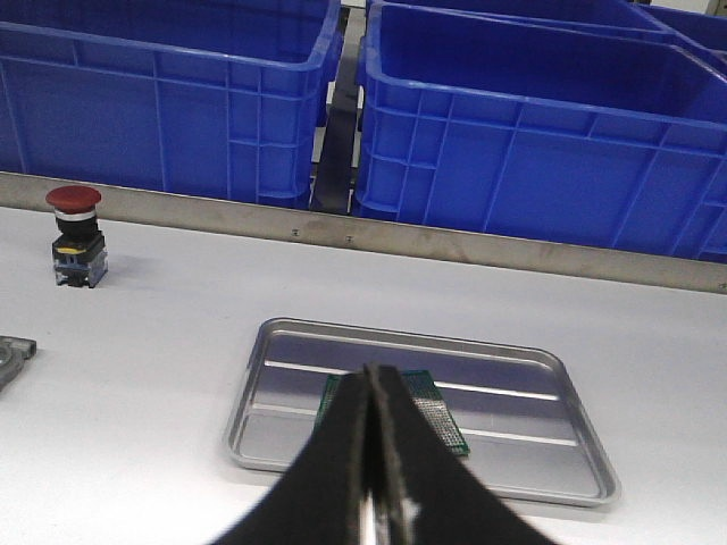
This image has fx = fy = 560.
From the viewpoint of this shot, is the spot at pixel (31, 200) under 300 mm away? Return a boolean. False
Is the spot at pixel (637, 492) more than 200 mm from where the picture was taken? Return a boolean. True
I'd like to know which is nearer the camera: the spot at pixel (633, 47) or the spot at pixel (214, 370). The spot at pixel (214, 370)
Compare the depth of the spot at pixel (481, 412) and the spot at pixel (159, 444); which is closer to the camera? The spot at pixel (159, 444)
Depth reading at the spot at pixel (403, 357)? 432 mm
